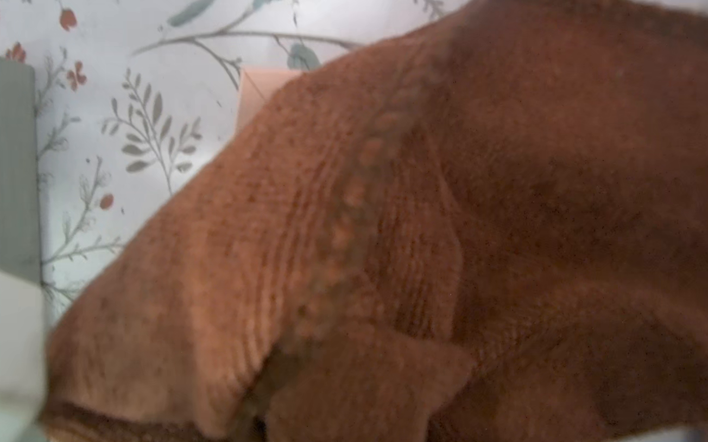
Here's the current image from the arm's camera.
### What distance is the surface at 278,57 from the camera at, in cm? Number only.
12.1

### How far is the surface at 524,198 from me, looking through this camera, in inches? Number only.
3.6

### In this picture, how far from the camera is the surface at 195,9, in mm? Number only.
129

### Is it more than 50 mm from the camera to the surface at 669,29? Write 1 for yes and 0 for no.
1

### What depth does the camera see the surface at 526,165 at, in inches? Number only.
3.6

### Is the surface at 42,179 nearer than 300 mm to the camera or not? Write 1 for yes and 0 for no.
1

